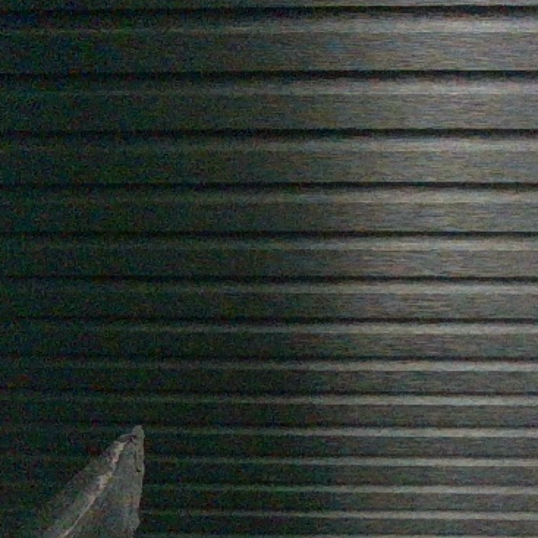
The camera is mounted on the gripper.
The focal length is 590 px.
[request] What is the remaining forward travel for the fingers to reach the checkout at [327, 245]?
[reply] ~0.172 m.
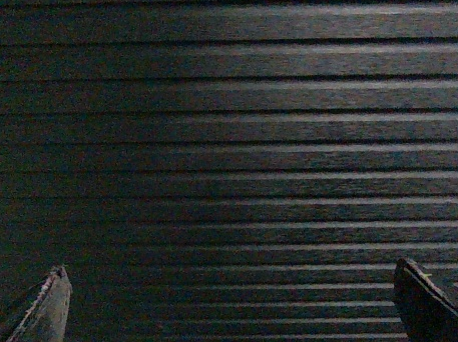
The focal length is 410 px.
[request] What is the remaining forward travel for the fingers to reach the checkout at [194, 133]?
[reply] ~0.181 m.
